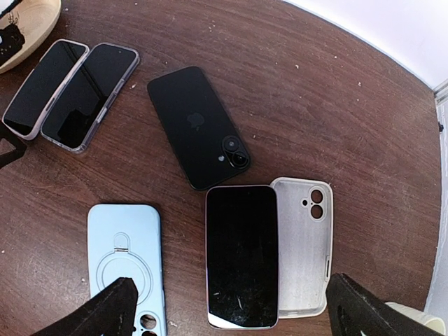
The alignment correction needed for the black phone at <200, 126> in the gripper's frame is three centimetres to the left and two centimetres up.
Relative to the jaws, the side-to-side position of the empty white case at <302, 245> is eight centimetres to the right.
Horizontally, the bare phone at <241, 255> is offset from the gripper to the right.
